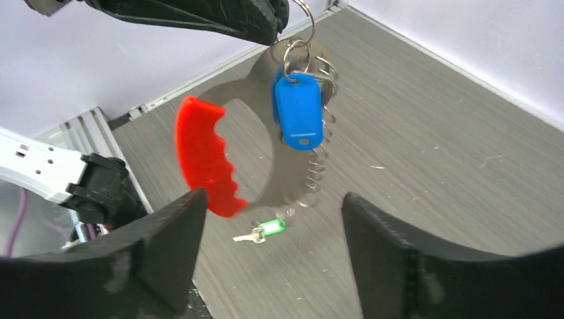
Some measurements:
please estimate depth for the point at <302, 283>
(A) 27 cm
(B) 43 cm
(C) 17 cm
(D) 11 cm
B
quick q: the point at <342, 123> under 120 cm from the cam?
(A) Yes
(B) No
A
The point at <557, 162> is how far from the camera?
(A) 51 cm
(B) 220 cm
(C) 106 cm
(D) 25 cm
A
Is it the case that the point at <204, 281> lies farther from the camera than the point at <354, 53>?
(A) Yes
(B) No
B
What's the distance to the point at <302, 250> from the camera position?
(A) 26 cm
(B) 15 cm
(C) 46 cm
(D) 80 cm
C
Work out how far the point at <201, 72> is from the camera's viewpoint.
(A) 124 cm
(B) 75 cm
B
